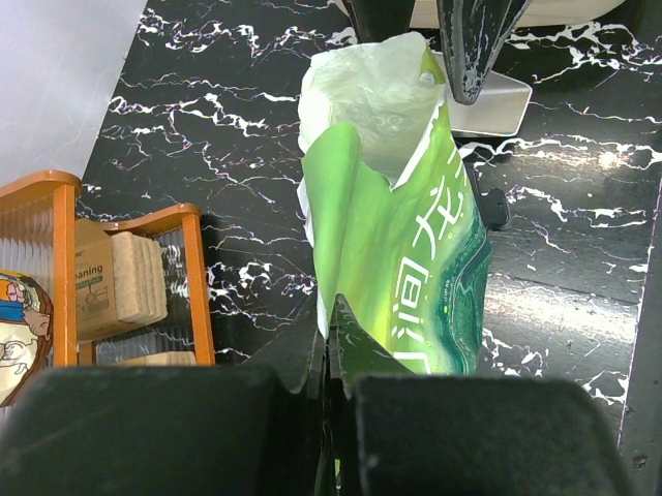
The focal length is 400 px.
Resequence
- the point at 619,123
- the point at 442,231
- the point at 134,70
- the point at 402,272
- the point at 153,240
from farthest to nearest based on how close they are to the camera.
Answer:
the point at 134,70 > the point at 153,240 > the point at 619,123 > the point at 442,231 > the point at 402,272

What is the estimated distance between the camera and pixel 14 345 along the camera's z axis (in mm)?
306

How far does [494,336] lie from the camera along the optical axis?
0.375 metres

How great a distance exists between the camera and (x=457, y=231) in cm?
25.5

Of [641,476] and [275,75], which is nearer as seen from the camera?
[641,476]

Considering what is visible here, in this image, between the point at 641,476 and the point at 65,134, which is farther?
the point at 65,134

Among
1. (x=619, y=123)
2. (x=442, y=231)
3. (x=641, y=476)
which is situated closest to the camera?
(x=442, y=231)

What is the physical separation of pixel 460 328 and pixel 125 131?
1.789 feet

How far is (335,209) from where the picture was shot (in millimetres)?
130

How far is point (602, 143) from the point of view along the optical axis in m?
0.381

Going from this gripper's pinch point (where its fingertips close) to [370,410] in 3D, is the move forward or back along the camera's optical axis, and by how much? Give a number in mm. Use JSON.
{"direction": "back", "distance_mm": 117}

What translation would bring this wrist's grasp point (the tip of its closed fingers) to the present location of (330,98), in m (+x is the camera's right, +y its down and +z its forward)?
(0.001, -0.094, 0.048)

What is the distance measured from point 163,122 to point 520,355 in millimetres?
533

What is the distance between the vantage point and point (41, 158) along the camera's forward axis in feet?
1.760

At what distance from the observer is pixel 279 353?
88 millimetres

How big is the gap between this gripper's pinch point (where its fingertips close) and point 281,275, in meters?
0.313

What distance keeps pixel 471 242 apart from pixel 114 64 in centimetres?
60.8

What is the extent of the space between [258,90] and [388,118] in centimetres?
37.9

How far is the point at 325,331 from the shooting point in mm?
105

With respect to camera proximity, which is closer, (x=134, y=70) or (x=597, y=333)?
(x=597, y=333)

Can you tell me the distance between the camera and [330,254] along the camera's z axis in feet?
0.417

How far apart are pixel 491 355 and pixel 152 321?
36.7 cm

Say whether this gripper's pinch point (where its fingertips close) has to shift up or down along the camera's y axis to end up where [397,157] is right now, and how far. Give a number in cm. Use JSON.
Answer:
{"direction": "up", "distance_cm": 6.5}

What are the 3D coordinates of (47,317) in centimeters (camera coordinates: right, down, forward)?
(-24.0, 5.6, 33.6)

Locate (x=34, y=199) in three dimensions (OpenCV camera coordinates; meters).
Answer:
(-0.285, -0.050, 0.382)

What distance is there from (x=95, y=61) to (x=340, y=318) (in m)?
0.651

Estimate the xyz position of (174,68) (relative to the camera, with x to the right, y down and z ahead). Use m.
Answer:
(-0.230, -0.266, 0.581)
